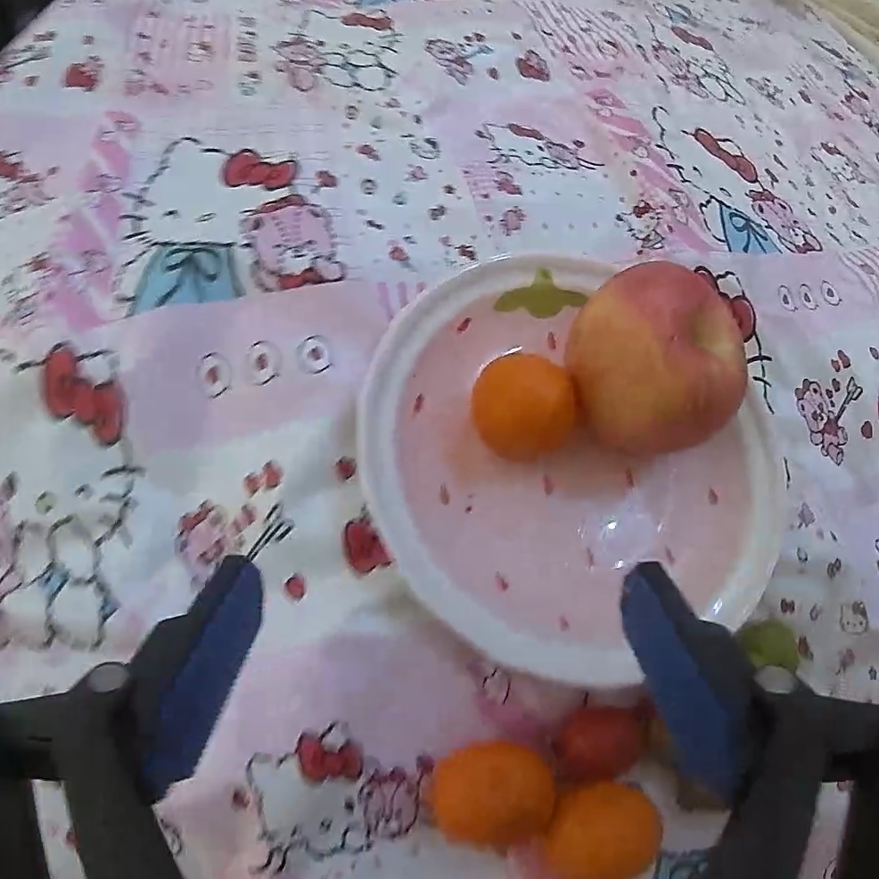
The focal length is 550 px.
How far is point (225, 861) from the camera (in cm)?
13.8
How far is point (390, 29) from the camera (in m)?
0.35
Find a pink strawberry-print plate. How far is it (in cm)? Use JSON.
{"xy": [509, 562], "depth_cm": 21.7}
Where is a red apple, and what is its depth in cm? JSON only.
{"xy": [656, 357], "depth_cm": 19.1}
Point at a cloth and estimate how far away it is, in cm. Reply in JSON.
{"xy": [258, 205], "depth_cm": 24.9}
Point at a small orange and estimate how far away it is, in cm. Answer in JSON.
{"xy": [521, 406], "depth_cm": 20.8}
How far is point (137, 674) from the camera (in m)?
0.07
